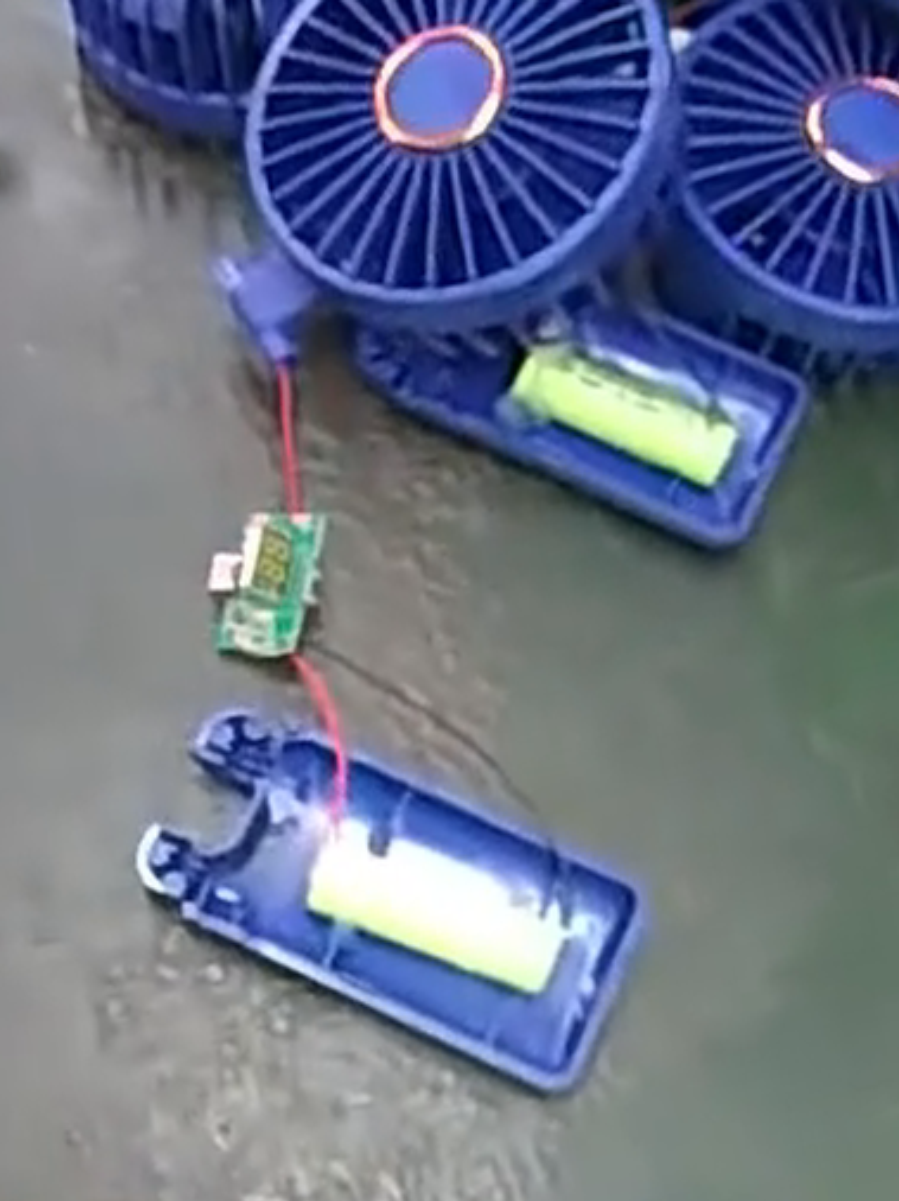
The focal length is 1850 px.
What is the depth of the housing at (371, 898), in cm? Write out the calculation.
Edge pixels: (145, 831), (597, 1045)
Real span ≈ 9.8 cm
Apparent span = sqrt((597 - 145)^2 + (1045 - 831)^2) = 500 px
Distance = focal length * real span / apparent span = 1850 * 9.8 / 500 = 36.3 cm
